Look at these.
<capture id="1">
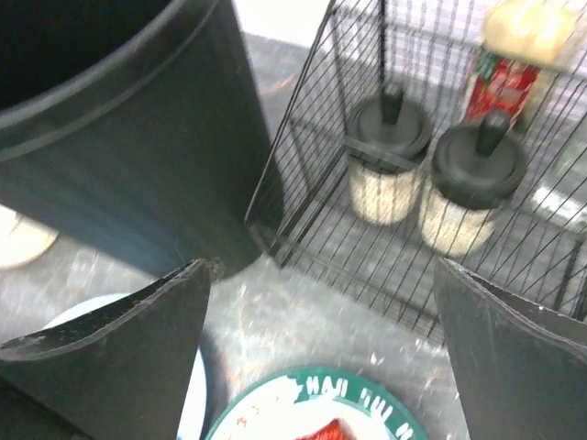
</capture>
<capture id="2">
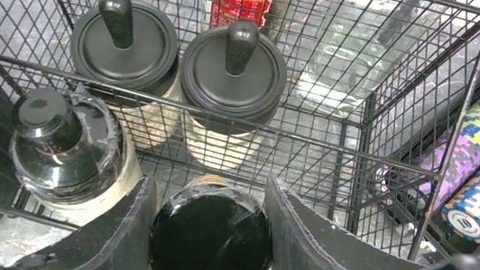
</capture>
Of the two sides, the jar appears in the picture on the left.
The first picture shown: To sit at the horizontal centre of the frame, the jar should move left.
